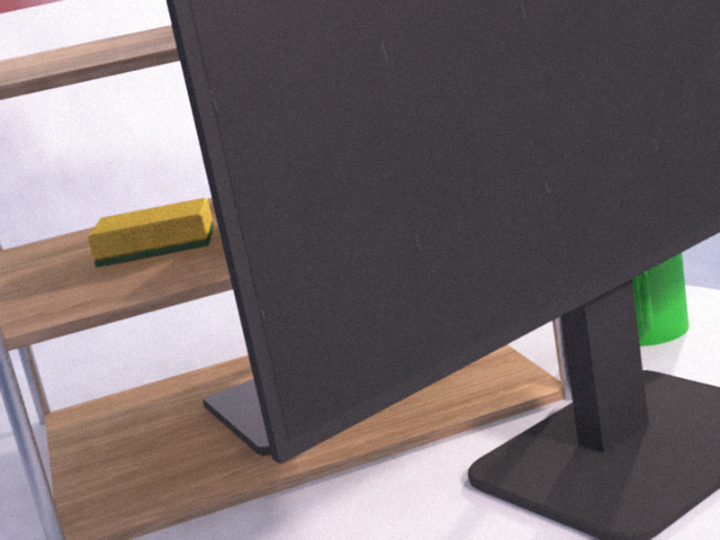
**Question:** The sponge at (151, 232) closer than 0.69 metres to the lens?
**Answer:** No

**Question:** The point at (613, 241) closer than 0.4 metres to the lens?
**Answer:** No

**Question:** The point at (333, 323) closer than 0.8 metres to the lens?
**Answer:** Yes

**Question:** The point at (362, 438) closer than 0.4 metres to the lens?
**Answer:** No

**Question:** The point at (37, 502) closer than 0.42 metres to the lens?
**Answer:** No

